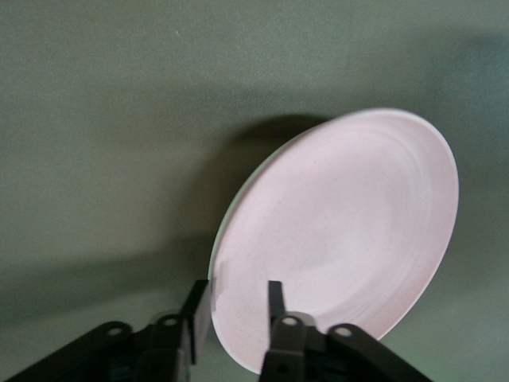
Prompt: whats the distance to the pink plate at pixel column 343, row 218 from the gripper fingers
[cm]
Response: 10.4 cm.

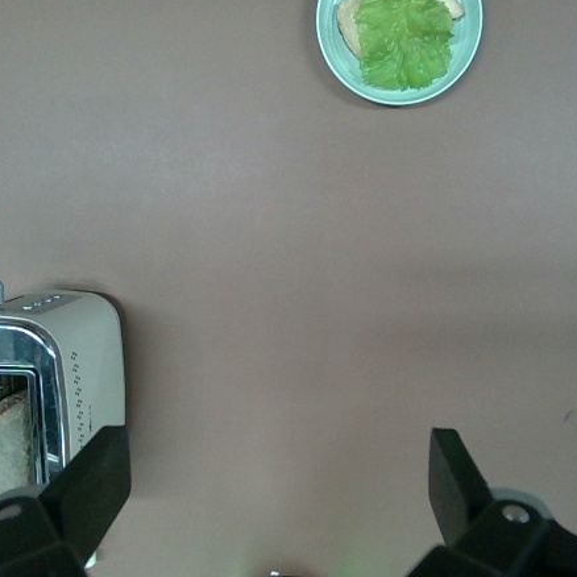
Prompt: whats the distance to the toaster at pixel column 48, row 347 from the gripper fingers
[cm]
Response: 43.1 cm.

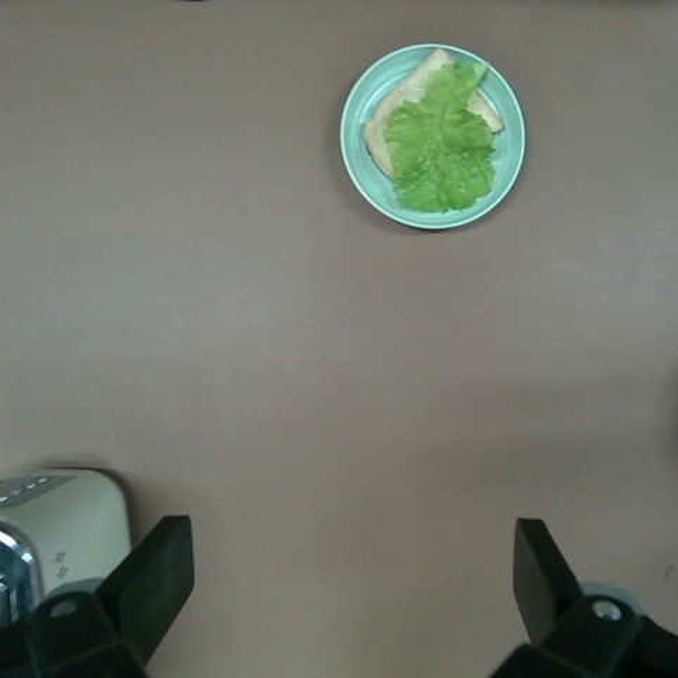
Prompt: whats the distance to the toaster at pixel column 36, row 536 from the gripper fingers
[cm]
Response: 40.3 cm.

